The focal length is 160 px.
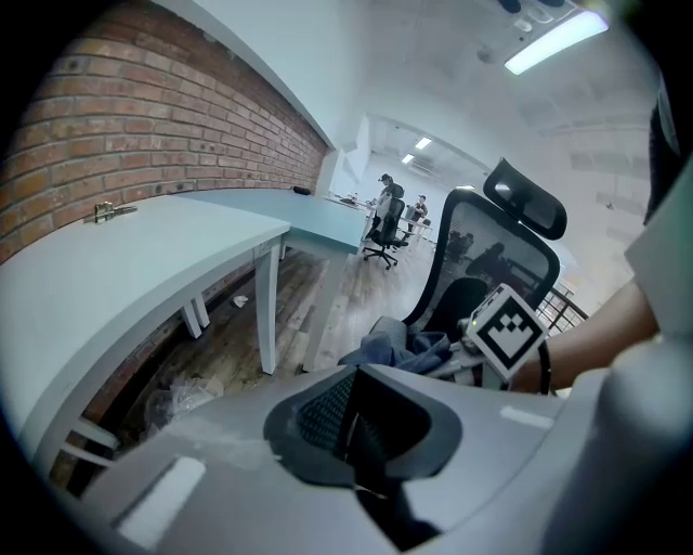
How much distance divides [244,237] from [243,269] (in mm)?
1130

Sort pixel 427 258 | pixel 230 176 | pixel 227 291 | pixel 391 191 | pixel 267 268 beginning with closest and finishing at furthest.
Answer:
pixel 267 268 < pixel 230 176 < pixel 227 291 < pixel 391 191 < pixel 427 258

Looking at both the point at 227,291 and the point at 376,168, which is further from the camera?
the point at 376,168

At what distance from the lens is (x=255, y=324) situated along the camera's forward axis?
0.957 m

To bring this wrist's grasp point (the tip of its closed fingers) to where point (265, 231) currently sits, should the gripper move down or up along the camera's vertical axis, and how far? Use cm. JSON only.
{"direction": "up", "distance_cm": 16.8}

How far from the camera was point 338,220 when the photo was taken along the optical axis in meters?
0.689

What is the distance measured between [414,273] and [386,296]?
1241 millimetres

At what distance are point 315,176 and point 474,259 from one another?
7.157 ft

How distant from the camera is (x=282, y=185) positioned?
1.267 m

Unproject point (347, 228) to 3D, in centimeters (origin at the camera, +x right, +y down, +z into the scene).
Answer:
(-2.2, -21.9, 60.9)

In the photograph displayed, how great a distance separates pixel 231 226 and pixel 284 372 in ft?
2.567

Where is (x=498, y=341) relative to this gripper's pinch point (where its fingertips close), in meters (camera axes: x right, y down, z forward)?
(0.128, 0.000, 0.006)

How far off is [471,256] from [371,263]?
208.5cm

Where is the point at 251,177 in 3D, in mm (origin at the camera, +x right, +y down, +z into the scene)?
(-670, -713, 861)

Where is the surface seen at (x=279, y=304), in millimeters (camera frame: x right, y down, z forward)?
(-564, 152, 1191)

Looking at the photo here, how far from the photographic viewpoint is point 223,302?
98.9 centimetres

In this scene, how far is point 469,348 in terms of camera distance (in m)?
0.157

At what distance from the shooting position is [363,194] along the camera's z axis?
461.4 cm

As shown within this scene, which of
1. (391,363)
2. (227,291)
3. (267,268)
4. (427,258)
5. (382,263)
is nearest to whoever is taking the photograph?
(391,363)

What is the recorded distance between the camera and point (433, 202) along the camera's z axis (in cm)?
452.4

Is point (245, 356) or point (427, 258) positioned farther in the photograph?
point (427, 258)

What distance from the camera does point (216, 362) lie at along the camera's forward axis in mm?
658

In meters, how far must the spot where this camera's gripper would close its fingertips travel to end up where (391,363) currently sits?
0.119

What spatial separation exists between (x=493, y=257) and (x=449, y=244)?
0.516 feet

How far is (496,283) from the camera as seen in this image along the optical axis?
0.428 meters

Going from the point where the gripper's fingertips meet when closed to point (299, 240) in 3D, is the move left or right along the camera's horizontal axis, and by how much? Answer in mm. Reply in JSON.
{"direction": "left", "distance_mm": 165}

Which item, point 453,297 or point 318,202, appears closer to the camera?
point 453,297
